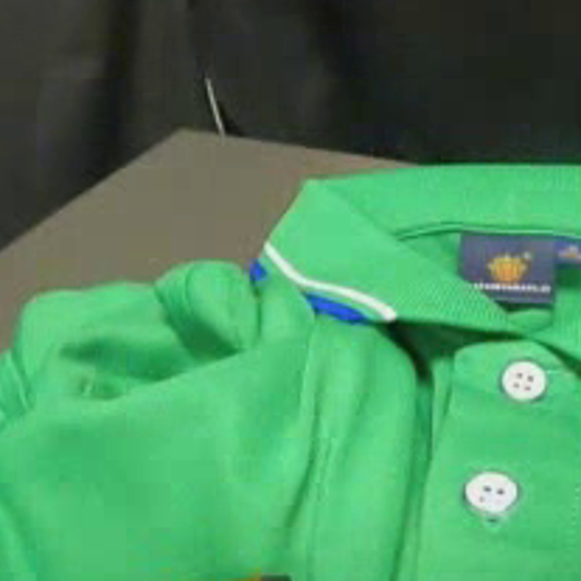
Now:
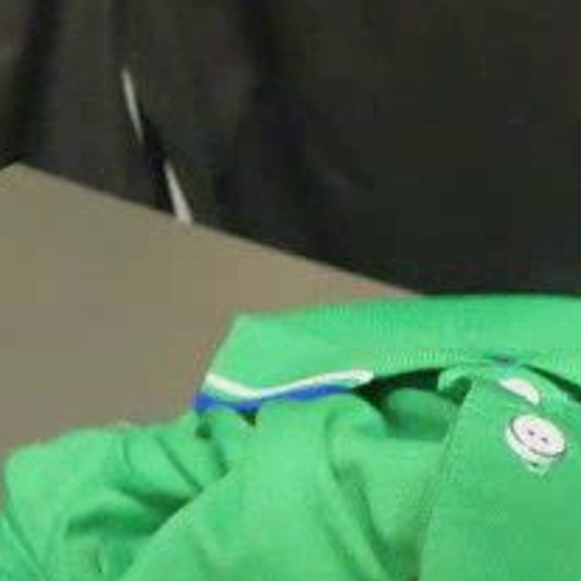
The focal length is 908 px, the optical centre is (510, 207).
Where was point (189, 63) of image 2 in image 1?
[269, 66]
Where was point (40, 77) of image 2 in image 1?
[123, 95]
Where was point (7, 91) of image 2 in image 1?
[90, 111]
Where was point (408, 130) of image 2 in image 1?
[512, 109]
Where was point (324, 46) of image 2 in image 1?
[416, 33]
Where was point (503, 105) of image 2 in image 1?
out of view
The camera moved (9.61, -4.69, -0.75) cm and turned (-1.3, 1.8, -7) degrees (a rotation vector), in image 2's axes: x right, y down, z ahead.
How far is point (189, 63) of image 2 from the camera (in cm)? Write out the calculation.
Match in image 1: (269, 66)
Lens distortion: too large to triangulate
Depth ≈ 97.5 cm
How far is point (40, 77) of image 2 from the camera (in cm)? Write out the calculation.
Match in image 1: (123, 95)
Lens distortion: too large to triangulate
Depth ≈ 89.2 cm
